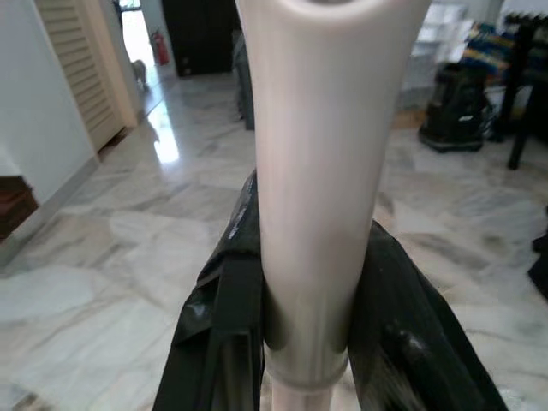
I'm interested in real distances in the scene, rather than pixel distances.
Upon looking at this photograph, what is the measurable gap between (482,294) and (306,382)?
1.132 meters

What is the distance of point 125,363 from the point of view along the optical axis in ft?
3.094

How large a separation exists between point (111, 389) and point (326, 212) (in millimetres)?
1048

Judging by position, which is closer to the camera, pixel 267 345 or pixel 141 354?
pixel 267 345

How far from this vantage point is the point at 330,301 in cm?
6.8

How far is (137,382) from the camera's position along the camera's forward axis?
0.899 metres

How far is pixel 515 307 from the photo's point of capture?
97.9 centimetres

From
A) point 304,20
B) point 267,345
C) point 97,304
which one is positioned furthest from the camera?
point 97,304

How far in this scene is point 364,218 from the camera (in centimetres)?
6.2

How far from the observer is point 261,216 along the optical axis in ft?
0.209

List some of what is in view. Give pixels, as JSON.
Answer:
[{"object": "broom handle", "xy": [312, 171]}]

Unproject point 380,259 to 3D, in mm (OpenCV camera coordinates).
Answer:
(21, 11, 72)

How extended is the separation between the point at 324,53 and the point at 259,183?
2.6cm

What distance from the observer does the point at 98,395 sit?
2.888 feet

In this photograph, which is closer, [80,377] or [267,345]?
[267,345]

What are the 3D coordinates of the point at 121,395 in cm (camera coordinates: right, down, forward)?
(-39.4, 47.8, 87.6)

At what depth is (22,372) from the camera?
948mm
